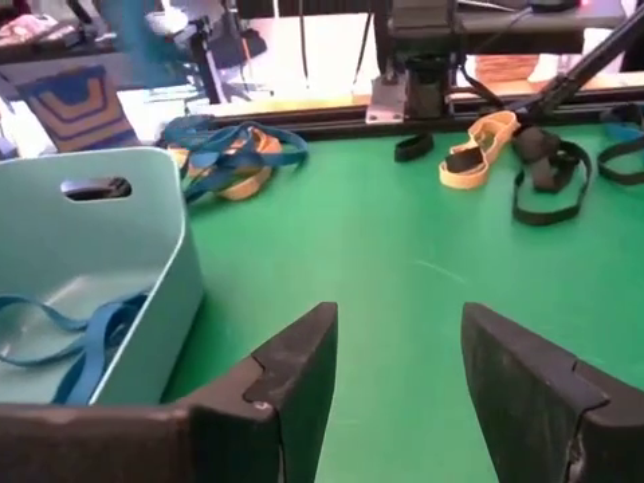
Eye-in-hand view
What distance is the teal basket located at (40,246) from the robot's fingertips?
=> approx. 381 millimeters
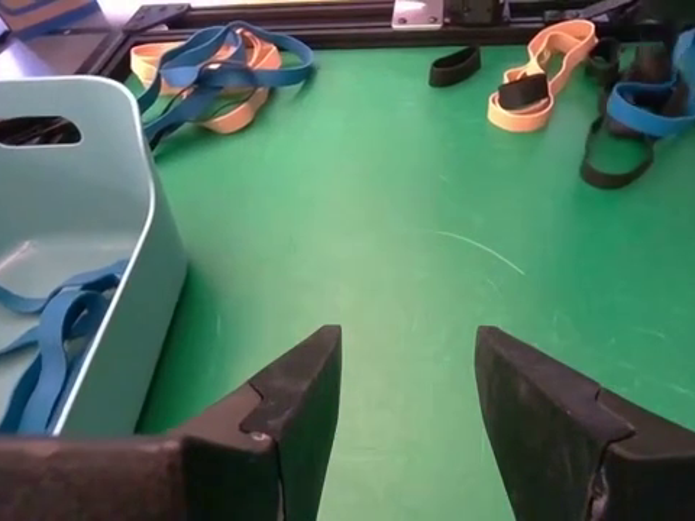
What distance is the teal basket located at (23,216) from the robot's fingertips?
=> approx. 323 millimeters
